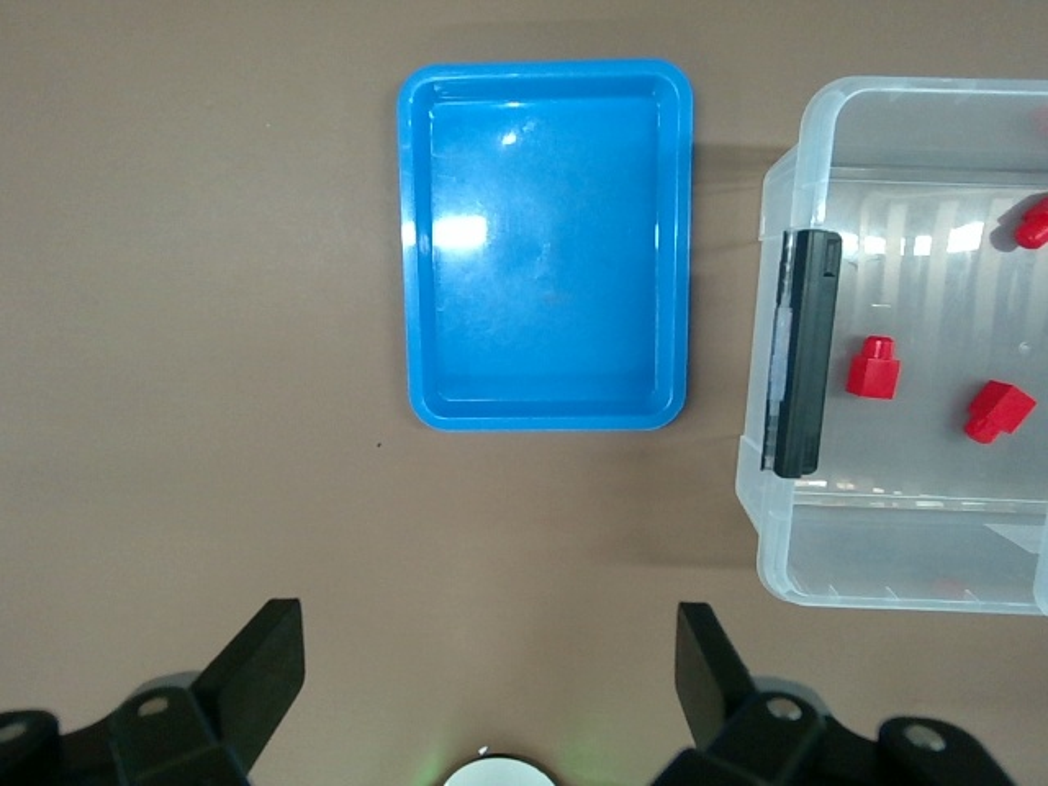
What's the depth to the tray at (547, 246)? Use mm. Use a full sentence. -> The tray at (547, 246) is at a depth of 608 mm.
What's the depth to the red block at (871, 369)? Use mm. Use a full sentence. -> The red block at (871, 369) is at a depth of 583 mm.
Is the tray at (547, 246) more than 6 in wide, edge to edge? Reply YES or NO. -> YES.
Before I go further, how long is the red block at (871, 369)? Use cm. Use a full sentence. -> Judging from the image, the red block at (871, 369) is about 5.9 cm long.
